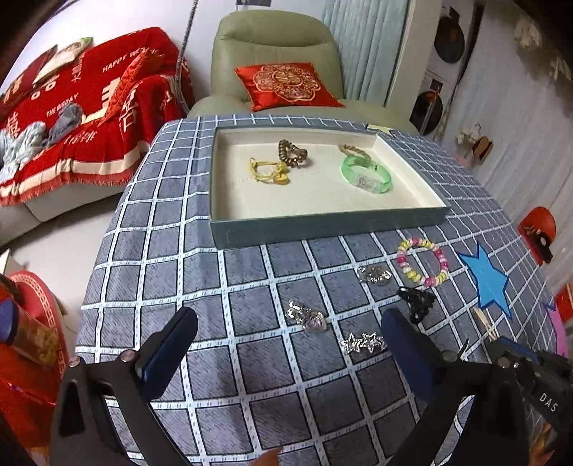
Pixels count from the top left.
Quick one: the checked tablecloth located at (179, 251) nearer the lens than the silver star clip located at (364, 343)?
Nope

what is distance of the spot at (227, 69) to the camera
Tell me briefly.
The camera is 83.6 centimetres from the spot at (227, 69).

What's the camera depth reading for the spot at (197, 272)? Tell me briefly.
17.4 centimetres from the camera.

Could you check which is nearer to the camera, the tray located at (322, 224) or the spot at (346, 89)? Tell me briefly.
Pretty sure it's the tray located at (322, 224).

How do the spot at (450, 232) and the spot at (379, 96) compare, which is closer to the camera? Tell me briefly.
The closer one is the spot at (450, 232).

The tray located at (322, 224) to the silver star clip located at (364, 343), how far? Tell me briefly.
About 10.8 centimetres.

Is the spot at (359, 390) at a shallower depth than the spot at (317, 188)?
Yep

